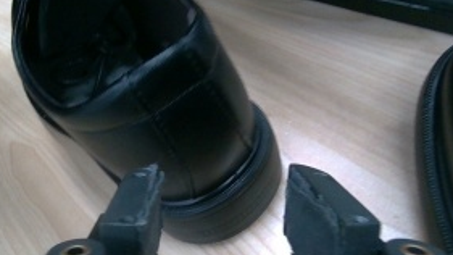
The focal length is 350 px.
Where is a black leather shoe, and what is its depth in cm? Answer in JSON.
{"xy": [132, 86], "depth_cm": 11.1}
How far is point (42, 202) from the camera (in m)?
0.230
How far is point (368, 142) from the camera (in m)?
0.182
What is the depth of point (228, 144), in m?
0.139
